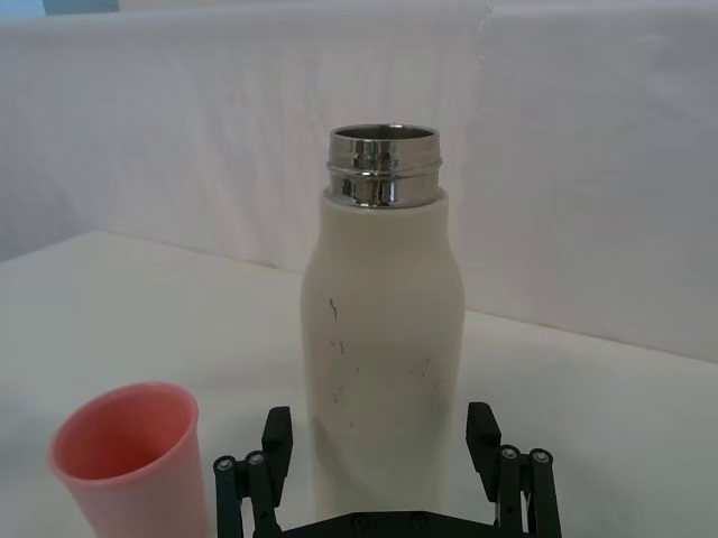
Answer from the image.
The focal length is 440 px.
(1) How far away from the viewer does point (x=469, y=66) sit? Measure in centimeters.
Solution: About 37.3 centimeters.
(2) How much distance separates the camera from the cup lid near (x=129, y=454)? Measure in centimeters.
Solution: About 25.3 centimeters.
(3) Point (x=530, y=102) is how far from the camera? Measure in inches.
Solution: About 14.4 inches.
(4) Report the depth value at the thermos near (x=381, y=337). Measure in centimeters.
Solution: About 14.9 centimeters.
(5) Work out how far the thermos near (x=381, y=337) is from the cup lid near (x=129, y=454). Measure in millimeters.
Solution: About 194 millimeters.
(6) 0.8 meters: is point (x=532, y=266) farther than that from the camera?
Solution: No.
